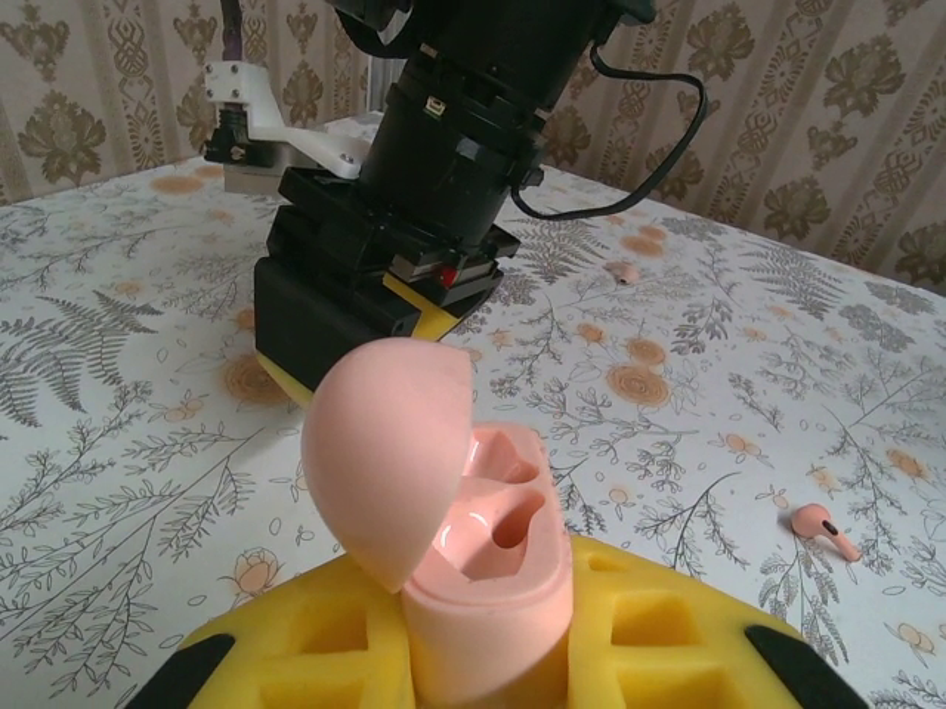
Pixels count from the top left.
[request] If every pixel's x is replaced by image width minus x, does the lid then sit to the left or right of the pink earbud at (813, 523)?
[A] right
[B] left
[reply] [A] right
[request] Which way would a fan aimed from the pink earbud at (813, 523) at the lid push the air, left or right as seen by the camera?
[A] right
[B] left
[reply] [B] left
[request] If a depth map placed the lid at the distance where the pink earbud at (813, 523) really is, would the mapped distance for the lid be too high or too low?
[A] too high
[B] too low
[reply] [A] too high
